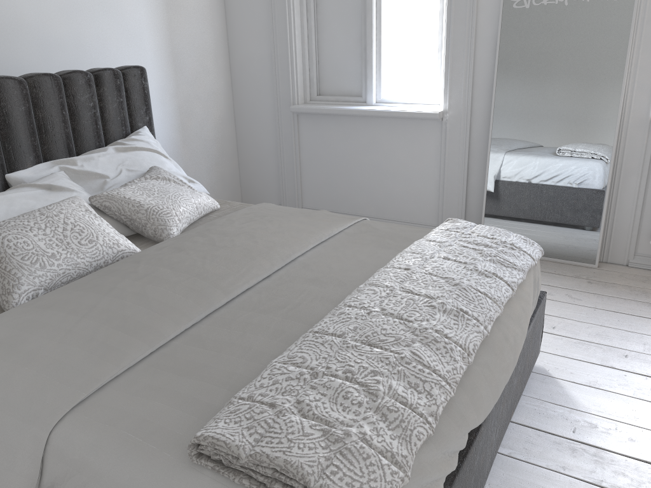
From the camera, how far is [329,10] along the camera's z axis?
380 cm

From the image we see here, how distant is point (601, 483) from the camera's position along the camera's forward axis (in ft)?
5.52

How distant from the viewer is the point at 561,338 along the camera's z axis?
8.10ft

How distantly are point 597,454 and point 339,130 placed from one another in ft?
8.70

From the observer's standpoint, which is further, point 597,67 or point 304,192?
point 304,192

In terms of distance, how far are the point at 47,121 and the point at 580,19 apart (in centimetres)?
265

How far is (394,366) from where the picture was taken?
124cm

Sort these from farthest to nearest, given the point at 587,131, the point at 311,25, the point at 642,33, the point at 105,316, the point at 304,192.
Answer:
the point at 304,192 > the point at 311,25 > the point at 587,131 > the point at 642,33 > the point at 105,316

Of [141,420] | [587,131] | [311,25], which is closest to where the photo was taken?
[141,420]

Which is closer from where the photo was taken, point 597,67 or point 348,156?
point 597,67

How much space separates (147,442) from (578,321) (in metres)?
2.12

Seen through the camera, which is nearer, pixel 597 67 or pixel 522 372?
pixel 522 372

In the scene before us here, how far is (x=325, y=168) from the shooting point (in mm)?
4040

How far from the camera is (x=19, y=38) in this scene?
2.81 meters

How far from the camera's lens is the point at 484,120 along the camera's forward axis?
336 cm

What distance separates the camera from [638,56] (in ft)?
9.33

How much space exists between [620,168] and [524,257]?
1.55 metres

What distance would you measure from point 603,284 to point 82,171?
8.65ft

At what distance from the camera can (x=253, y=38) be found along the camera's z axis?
4.00 meters

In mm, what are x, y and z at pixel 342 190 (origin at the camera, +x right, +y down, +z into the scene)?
(125, -365, 4025)

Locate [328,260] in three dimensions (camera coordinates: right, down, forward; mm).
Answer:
(12, 65, 1933)

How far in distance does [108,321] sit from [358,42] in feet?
9.39

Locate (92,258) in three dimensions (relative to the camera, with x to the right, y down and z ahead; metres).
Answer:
(-0.79, 0.06, 1.91)
